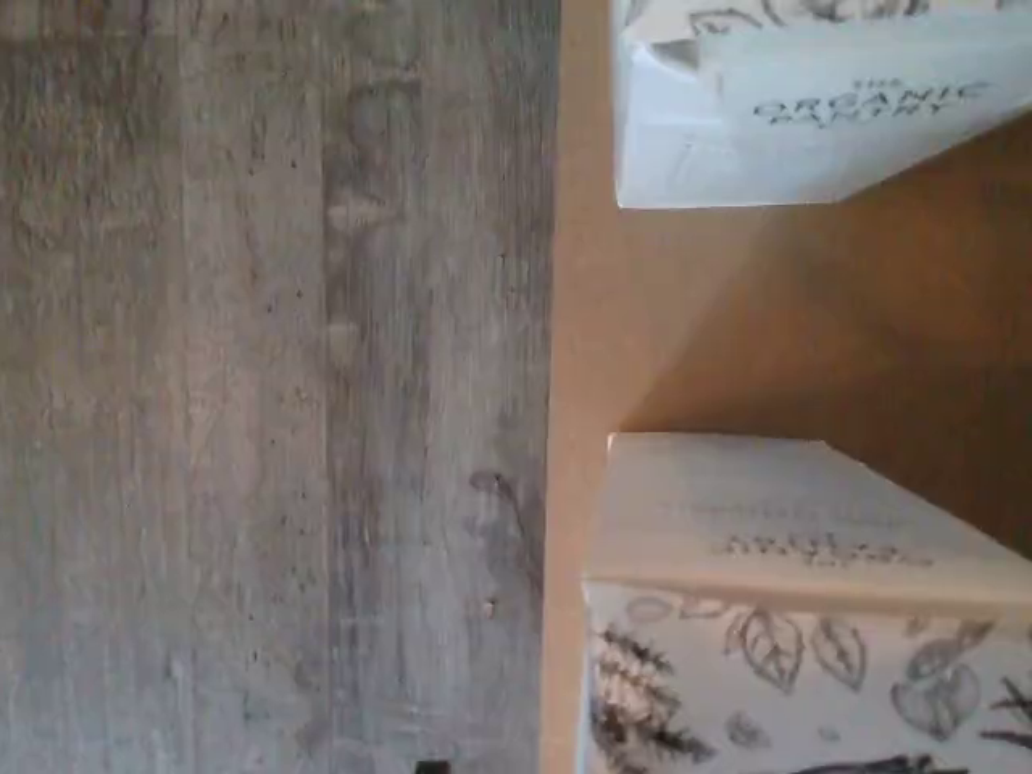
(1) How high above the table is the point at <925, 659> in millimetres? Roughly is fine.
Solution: It's 189 millimeters up.
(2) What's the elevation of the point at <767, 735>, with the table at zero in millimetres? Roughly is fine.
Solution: Its height is 189 millimeters.
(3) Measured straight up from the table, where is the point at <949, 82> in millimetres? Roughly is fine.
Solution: Its height is 170 millimeters.
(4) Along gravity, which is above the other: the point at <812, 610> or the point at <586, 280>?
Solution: It's the point at <812, 610>.
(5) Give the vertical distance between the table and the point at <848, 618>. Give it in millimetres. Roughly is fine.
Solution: It's 188 millimeters up.
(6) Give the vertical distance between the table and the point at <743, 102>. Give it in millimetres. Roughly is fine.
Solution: It's 169 millimeters up.
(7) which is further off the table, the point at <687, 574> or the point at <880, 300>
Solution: It's the point at <687, 574>.
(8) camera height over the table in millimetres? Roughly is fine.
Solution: It's 303 millimeters up.
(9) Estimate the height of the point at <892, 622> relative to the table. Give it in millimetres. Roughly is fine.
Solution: It's 188 millimeters up.
